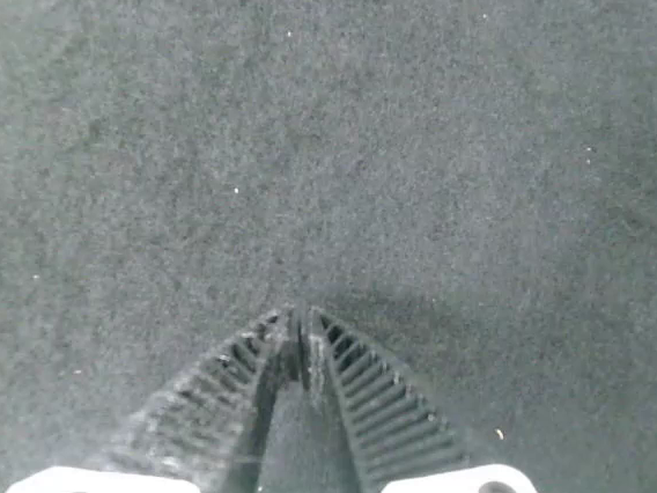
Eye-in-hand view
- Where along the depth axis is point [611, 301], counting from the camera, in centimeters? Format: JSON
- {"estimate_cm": 13.7}
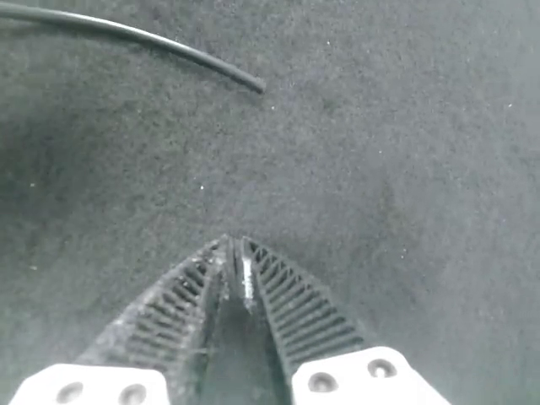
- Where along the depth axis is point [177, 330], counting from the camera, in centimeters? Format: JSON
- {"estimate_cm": 8.9}
